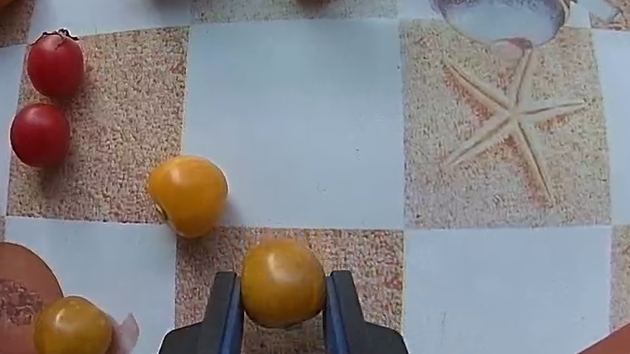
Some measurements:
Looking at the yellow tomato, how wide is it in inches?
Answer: The real width of the yellow tomato is roughly 0.8 inches.
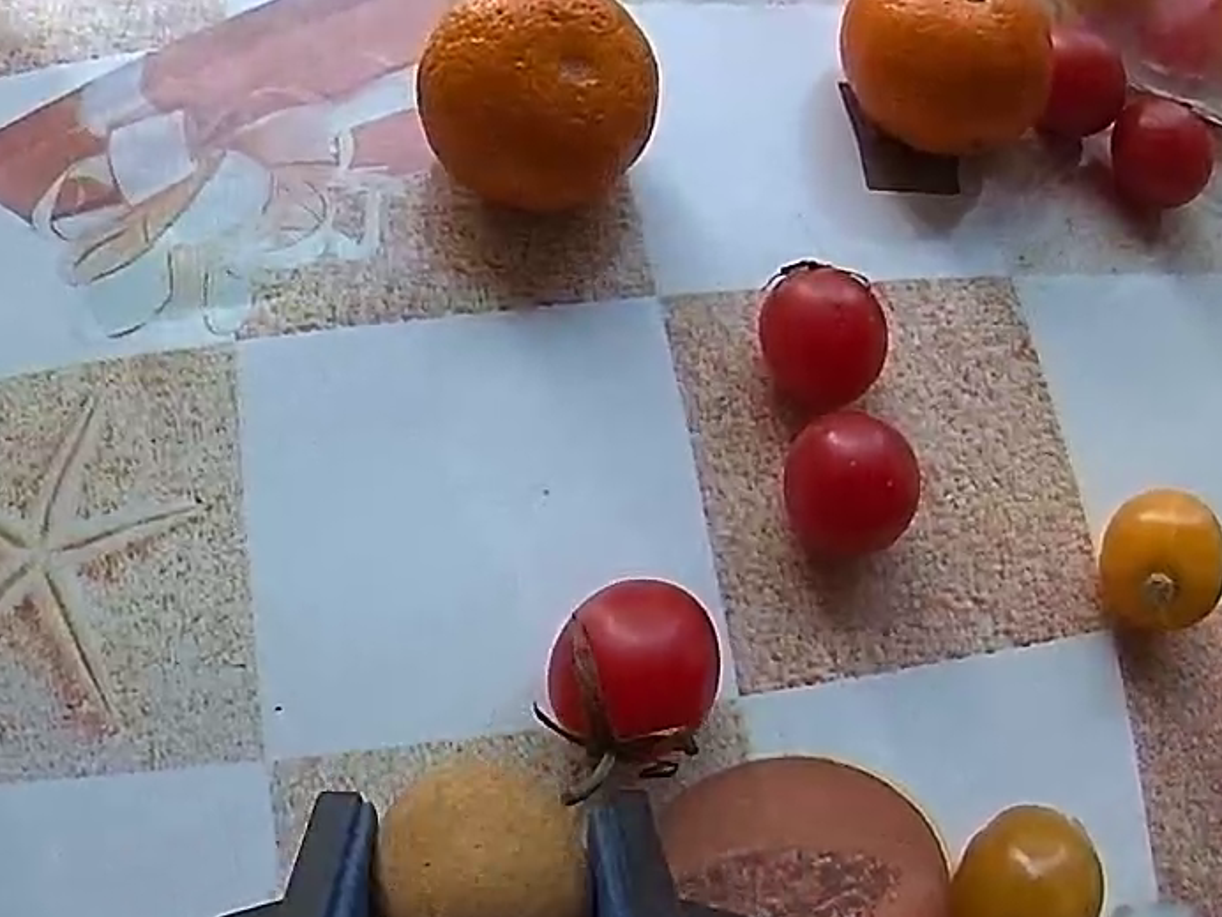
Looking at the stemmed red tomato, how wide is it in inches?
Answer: The real width of the stemmed red tomato is roughly 0.9 inches.
